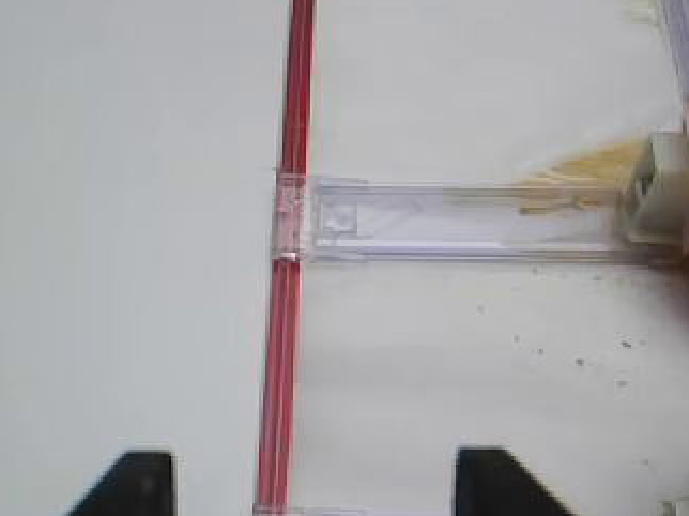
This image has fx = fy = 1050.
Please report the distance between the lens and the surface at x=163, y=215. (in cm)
41.0 cm
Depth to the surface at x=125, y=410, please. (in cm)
36.1 cm
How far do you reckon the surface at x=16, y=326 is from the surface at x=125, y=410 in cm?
5.5 cm
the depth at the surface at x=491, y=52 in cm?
46.1 cm
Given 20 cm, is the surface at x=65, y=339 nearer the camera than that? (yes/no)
no
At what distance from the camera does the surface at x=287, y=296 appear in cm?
38.9 cm
